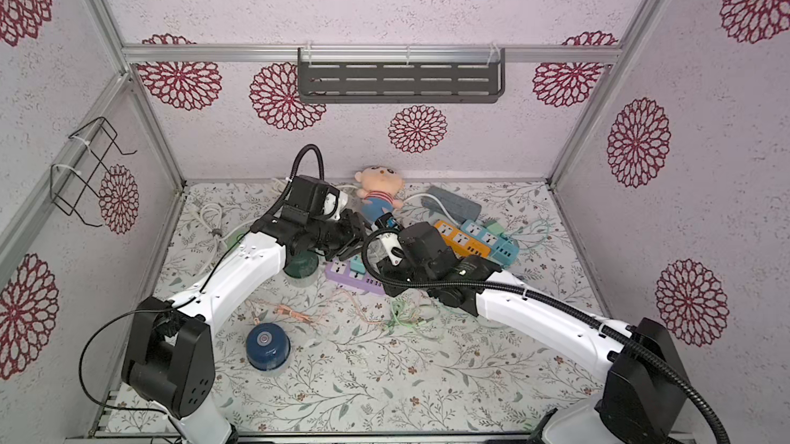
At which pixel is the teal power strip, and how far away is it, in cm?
(504, 250), 104.3 cm
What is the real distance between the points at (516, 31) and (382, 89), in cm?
33.5
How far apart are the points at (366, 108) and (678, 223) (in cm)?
75.8
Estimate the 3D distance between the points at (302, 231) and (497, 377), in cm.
55.9
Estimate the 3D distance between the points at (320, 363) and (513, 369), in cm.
42.5
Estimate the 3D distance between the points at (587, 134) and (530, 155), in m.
0.161
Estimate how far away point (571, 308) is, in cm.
50.4
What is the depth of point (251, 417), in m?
0.811
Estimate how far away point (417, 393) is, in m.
0.842
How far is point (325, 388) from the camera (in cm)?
85.1
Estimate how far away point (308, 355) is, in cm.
89.7
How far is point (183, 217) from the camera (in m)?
1.158
